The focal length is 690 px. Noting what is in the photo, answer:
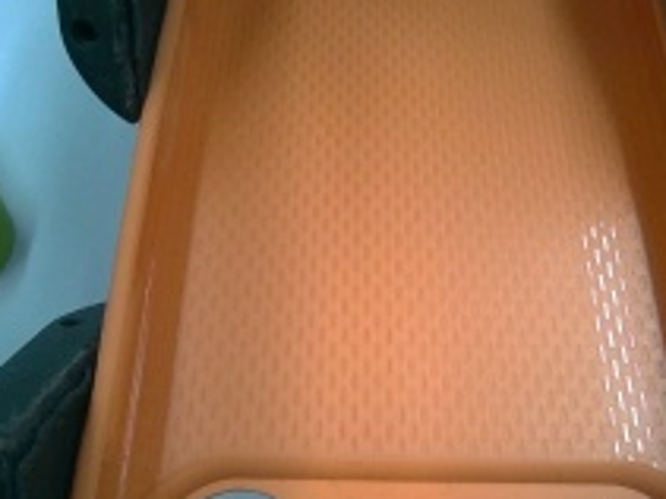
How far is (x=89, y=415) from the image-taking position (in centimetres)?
7.0

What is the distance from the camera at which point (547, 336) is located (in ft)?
0.270

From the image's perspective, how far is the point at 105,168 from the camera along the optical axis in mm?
204

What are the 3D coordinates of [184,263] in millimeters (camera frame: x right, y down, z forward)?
(-18, 2, 85)

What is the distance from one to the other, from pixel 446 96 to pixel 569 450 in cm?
5.3

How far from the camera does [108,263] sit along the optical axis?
18.9cm

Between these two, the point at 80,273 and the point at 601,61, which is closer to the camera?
the point at 601,61

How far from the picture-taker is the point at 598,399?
78 millimetres

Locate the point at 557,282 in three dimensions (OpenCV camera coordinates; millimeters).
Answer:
(28, 4, 86)

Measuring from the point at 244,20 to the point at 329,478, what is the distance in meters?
0.070

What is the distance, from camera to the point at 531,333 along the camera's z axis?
82mm

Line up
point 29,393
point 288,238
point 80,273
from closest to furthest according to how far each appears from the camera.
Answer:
point 29,393, point 288,238, point 80,273

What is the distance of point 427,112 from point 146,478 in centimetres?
6.2

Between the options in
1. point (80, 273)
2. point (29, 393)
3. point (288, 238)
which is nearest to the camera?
point (29, 393)

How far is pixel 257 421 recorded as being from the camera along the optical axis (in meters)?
0.076

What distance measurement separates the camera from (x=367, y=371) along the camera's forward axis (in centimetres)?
7.9

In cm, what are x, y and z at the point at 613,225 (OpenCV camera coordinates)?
(3.7, -0.3, 9.0)

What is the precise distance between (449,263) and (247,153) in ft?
0.102

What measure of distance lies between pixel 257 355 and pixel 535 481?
0.034 m

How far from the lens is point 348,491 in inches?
2.79

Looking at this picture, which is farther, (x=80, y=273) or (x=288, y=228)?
(x=80, y=273)

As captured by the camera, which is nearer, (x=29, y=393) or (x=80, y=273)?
(x=29, y=393)
